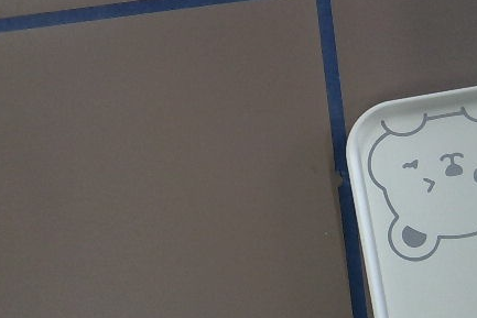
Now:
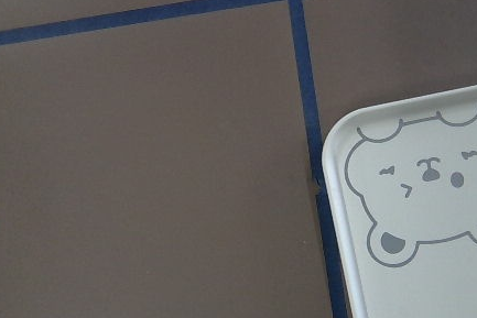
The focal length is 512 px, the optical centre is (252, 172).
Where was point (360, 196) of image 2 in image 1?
[383, 189]
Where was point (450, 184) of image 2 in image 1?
[472, 179]
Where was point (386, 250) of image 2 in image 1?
[407, 243]
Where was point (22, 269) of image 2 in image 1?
[42, 253]
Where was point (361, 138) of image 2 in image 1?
[385, 131]
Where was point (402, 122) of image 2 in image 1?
[427, 117]
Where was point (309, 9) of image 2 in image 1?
[336, 2]
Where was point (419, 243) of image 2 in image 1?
[440, 238]
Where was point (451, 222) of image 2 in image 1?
[472, 218]
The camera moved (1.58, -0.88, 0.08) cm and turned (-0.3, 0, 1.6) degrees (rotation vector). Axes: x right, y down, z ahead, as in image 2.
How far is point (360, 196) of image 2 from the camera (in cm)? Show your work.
Same point in image 1: (383, 189)
Lens distortion: small
With the camera's turn undone = (383, 189) rotated by (0.3, 0, -1.6) degrees = (383, 183)
Parallax in x = 383 - 360 = 23 px
Pixels from centre = 383 - 252 = 131 px
Depth = (focal length × move right - pixels from centre × move ahead) / parallax = (512 × 1.58 - 131 × 0.08) / 23 = (808.96 - 10.48) / 23 = 798.48 / 23 = 34.7 cm
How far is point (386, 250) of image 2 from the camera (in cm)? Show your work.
Same point in image 1: (407, 243)
Lens distortion: small
With the camera's turn undone = (407, 243) rotated by (0.3, 0, -1.6) degrees = (409, 236)
Parallax in x = 409 - 386 = 23 px
Pixels from centre = 409 - 252 = 157 px
Depth = (focal length × move right - pixels from centre × move ahead) / parallax = (512 × 1.58 - 157 × 0.08) / 23 = (808.96 - 12.56) / 23 = 796.4 / 23 = 34.6 cm
